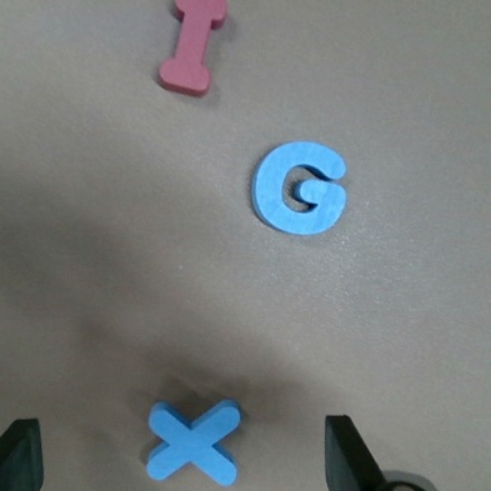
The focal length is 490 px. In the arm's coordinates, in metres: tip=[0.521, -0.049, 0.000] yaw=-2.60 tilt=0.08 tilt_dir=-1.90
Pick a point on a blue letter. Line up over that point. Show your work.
Blue letter: at (326, 198)
Where the gripper would land: (184, 426)
Error right in the picture ≈ 0.049 m
Error up in the picture ≈ 0.077 m
Picture right, in the arm's axes = (cos(yaw), sin(yaw)) = (cos(-2.60), sin(-2.60)) = (-0.857, -0.516)
Picture up, in the arm's axes = (-sin(yaw), cos(yaw)) = (0.516, -0.857)
Move = error right × picture right + error up × picture up = 0.049 × (-0.857, -0.516) + 0.077 × (0.516, -0.857) = (-0.002, -0.091) m
Target = tip + move = (0.521, -0.049) + (-0.002, -0.091) = (0.519, -0.140) m
Distance to move = √((-0.002)² + (-0.091)²) = 0.091 m
Lined up before the move (within 0.02 m)? 0.091 ≥ 0.02, so no
